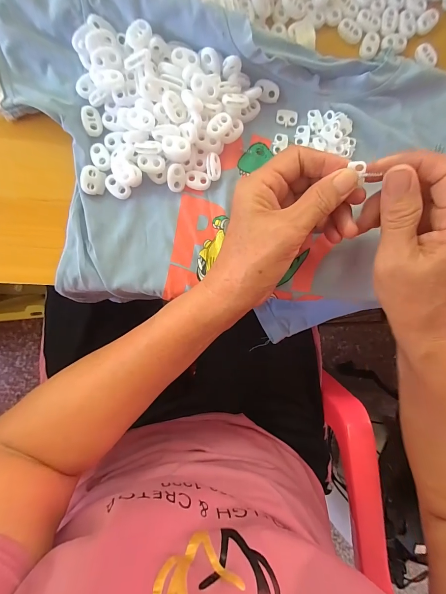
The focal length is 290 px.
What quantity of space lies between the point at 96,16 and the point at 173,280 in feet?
0.687

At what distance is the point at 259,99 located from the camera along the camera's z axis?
24.7 centimetres

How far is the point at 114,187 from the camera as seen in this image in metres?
0.241

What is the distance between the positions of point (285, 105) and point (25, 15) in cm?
21.4

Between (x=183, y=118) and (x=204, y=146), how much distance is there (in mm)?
26

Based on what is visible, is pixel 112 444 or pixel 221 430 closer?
pixel 112 444

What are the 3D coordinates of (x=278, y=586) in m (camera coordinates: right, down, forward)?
(0.035, 0.184, 0.182)

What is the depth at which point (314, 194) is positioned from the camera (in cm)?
19.3

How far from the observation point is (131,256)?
0.251m

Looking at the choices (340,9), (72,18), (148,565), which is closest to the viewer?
(148,565)

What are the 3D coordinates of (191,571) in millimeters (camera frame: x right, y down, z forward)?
(-19, 168, 176)

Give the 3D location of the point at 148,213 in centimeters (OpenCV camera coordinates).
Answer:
(-6.5, -7.3, 25.1)

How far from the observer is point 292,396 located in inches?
15.39

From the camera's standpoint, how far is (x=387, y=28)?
25.4 cm

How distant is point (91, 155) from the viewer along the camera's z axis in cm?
23.7

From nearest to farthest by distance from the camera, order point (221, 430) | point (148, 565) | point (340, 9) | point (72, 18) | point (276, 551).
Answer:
point (148, 565)
point (276, 551)
point (72, 18)
point (340, 9)
point (221, 430)

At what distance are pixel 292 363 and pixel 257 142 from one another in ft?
0.916

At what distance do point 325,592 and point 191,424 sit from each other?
20.3cm

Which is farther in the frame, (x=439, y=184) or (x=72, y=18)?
(x=72, y=18)

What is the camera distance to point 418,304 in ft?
0.654

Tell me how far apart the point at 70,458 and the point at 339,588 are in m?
0.207

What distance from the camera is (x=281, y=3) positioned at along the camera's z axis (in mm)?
241
